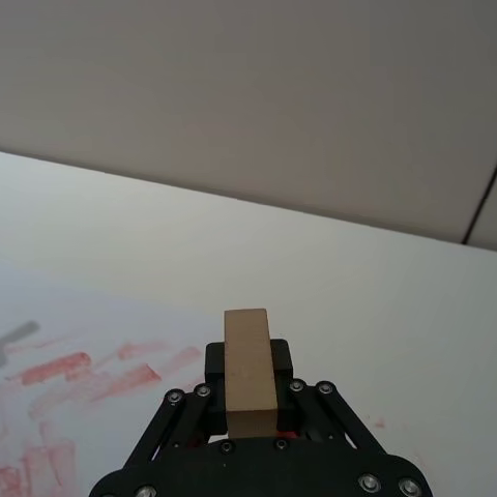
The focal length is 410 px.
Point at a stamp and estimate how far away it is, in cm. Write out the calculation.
Location: (247, 348)
Edge pixels: (225, 373), (273, 371)
Span in the image = sqrt((273 - 225)^2 + (373 - 371)^2) = 48 px
True span: about 1.7 cm
Depth = focal length * true span / span in the image = 410 * 1.7 / 48 = 14.5 cm
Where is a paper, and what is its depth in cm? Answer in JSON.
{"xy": [62, 331], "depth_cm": 29.4}
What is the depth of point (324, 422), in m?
0.127
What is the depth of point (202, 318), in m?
0.306
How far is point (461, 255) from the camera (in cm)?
35.5
